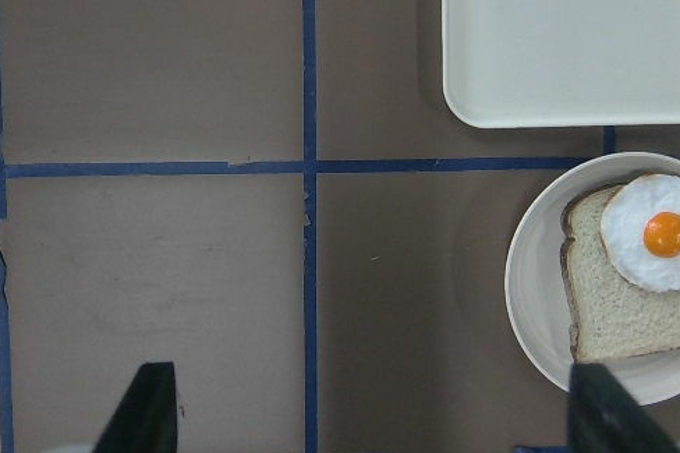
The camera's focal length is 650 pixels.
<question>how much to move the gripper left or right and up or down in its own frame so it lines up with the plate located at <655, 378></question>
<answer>25.2 cm to the right / 16.3 cm down</answer>
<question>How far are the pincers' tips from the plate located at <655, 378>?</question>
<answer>44.9 cm</answer>
